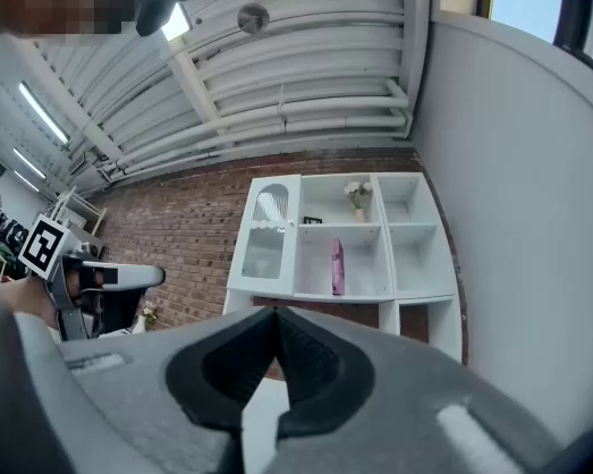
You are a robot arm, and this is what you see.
Please identify which of the spot located at [336, 265] and the spot located at [359, 214] is nearest the camera.

the spot located at [336, 265]

The spot at [411, 261] is how far from the camera (m)? Roughly is fine.

0.93 m

Is it the shelf located at [414, 298] or the spot at [374, 116] that's closer to the camera?

the shelf located at [414, 298]

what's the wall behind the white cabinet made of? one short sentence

It's a brick wall.

What's the 3D distance the spot located at [359, 214] to the spot at [411, 261] (m)? Roughly is fine.

0.42 m

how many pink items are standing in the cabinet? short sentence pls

There is one pink item in the cabinet.

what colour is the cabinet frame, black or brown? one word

White.

